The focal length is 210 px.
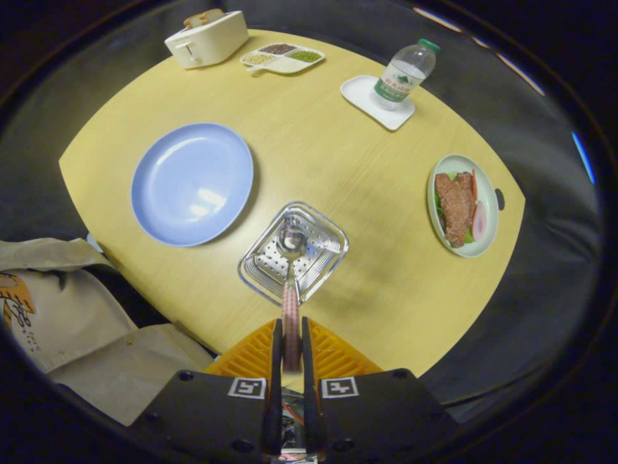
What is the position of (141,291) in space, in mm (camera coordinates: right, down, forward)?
(-302, 122, 279)

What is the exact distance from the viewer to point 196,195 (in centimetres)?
28.3

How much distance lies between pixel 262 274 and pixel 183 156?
25.1 cm

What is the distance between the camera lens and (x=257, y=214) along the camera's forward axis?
11.73 inches

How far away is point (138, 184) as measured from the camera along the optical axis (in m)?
0.25

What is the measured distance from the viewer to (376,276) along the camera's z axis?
313mm

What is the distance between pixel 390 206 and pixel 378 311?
19.6cm

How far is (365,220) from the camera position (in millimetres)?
313

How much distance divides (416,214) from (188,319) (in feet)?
1.43

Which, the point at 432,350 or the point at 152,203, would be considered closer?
the point at 152,203

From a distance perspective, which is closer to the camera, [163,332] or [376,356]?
[163,332]

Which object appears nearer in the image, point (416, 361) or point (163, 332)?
point (163, 332)

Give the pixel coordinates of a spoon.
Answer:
[291,258]

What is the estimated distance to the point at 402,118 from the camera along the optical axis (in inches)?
12.43

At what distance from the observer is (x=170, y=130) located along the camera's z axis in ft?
0.93

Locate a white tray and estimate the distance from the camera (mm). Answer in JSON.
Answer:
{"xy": [359, 93], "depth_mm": 312}

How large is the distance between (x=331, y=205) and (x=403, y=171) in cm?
14.8

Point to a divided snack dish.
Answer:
[282,57]

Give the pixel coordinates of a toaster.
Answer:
(207, 39)

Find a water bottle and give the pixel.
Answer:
(406, 72)

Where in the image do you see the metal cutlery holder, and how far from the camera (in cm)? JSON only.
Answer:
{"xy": [266, 270], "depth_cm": 29.0}

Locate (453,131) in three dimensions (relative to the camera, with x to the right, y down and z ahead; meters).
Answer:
(0.330, -0.263, 0.336)

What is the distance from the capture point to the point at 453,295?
327 mm
